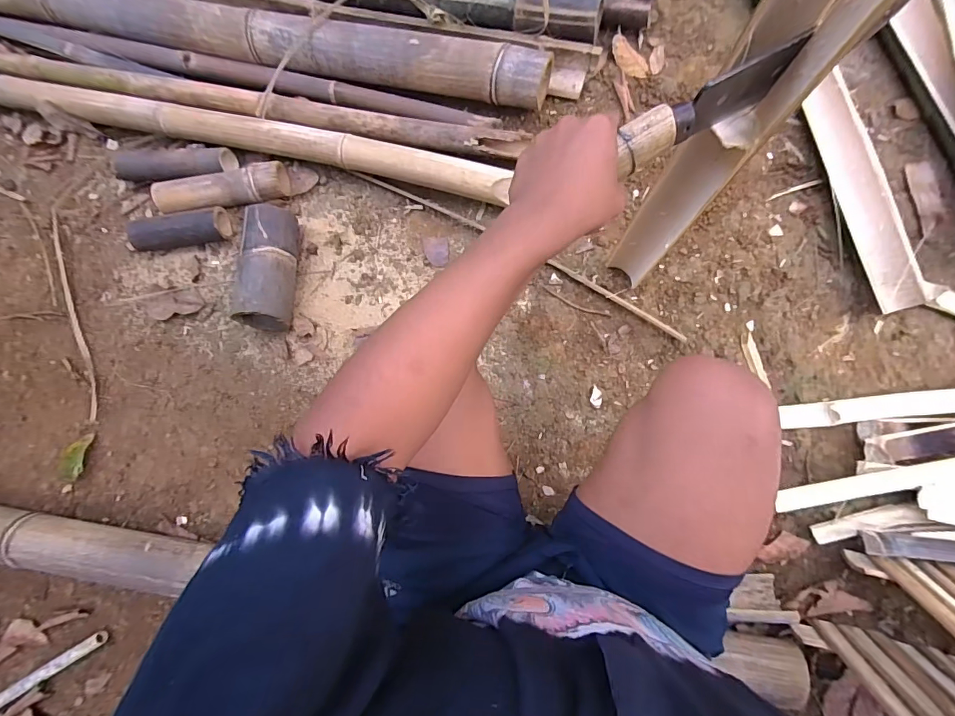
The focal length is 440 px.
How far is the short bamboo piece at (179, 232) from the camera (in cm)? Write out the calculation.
Edge pixels: (127, 239), (231, 224)
Actual size ~ 20.8 cm
Apparent size = sqrt((231 - 127)**2 + (239 - 224)**2) = 105 px
Distance from the camera = focal length * actual size / apparent size = 440 * 20.8 / 105 = 87.2 cm
